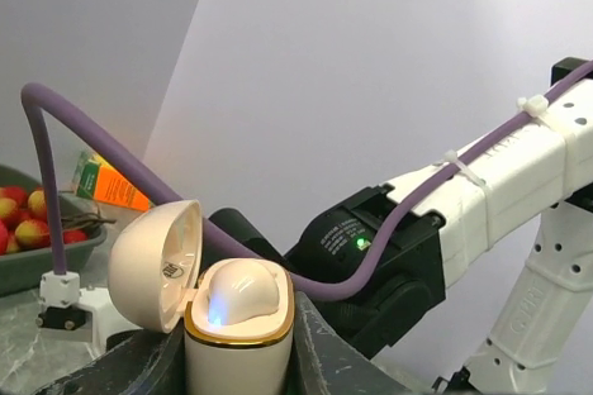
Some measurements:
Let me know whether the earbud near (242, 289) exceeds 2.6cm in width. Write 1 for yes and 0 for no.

0

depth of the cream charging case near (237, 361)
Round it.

9cm

